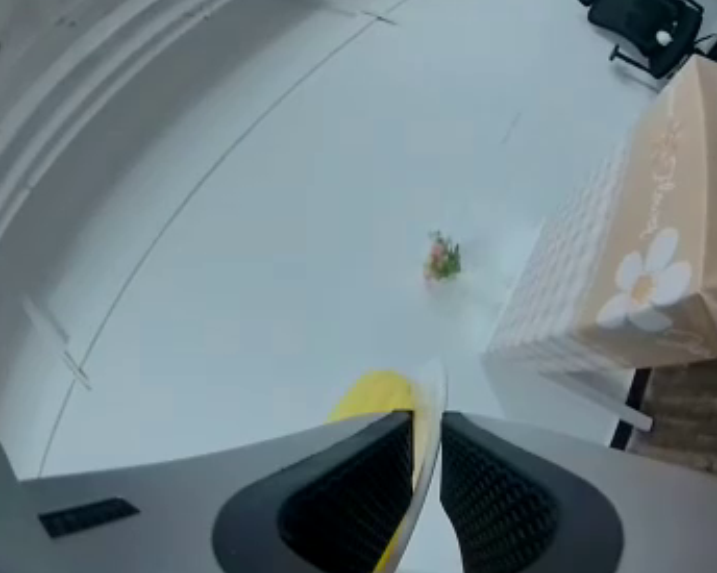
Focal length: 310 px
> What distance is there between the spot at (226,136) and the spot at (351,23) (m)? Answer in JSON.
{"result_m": 1.08}
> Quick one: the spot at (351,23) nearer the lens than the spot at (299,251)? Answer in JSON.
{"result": false}
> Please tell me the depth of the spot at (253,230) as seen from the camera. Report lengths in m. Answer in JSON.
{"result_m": 1.35}
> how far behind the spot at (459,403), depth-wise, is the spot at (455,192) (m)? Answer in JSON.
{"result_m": 0.18}
